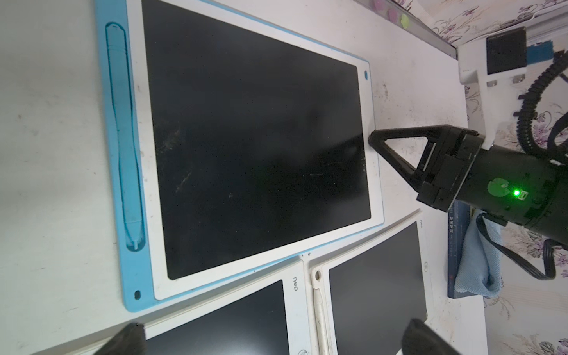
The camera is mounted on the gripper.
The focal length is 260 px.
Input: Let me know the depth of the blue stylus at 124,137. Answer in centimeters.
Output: 15.2 cm
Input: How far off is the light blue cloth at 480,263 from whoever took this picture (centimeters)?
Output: 45.4 cm
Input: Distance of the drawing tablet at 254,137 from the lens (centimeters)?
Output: 21.2 cm
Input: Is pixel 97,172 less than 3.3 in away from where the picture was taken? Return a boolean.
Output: false
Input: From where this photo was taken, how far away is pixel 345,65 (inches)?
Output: 11.8 in
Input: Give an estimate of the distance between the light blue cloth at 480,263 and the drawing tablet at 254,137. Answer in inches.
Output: 18.2 in
